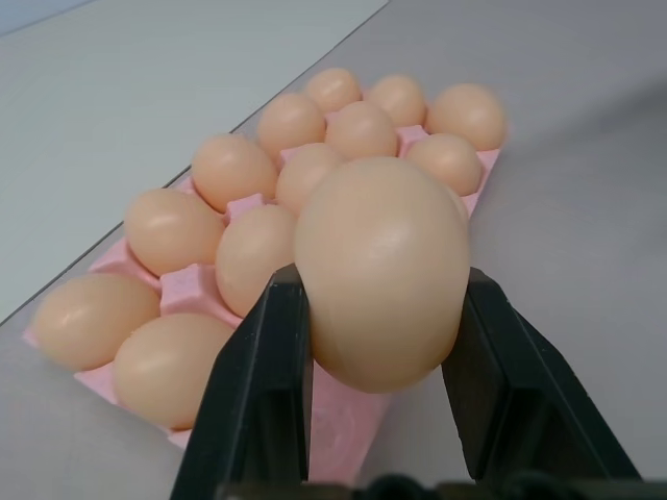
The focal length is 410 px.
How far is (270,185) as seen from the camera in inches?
7.84

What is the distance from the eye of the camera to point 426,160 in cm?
18.4

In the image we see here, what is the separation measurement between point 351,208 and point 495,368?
0.04m

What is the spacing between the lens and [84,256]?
0.729 ft

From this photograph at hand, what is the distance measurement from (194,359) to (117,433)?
0.203ft

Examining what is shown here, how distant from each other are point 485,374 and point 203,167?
16.6 centimetres

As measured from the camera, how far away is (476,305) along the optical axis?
0.248 ft

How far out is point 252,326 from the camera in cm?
7.4

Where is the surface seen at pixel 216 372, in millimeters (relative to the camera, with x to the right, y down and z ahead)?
(-19, 20, 67)

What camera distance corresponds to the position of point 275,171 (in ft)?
0.68

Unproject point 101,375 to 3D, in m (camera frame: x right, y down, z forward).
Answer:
(-0.079, 0.042, 0.139)

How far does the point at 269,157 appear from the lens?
0.736ft

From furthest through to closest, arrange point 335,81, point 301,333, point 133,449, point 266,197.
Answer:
point 335,81 > point 266,197 > point 133,449 > point 301,333

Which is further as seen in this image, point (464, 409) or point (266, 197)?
point (266, 197)

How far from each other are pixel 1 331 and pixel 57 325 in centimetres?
8.6

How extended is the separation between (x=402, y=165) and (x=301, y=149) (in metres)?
0.11

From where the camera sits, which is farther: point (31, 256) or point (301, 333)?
point (31, 256)

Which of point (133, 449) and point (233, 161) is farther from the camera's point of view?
point (233, 161)

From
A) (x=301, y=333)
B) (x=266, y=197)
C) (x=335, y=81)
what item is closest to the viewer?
(x=301, y=333)

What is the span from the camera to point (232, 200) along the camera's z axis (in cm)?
19.6

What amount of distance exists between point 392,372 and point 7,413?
0.583ft

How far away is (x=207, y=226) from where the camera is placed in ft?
0.58

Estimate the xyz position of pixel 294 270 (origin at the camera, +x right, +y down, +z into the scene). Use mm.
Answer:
(-8, 4, 88)
